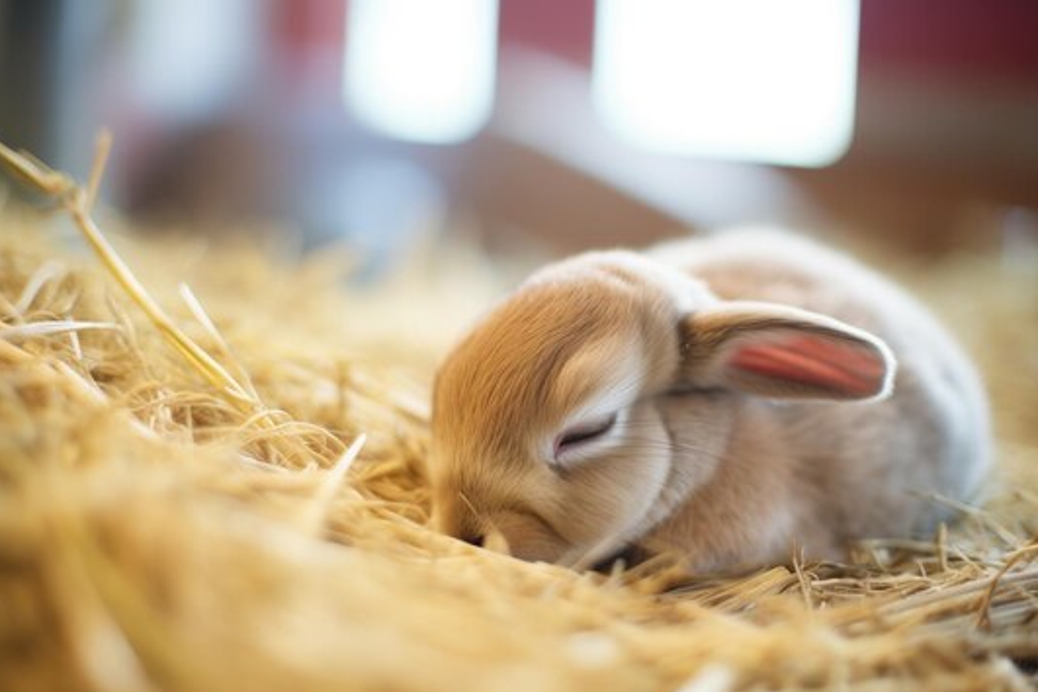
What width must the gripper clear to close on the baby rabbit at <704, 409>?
About 2.9 inches

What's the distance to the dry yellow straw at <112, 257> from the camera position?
About 9.7 inches

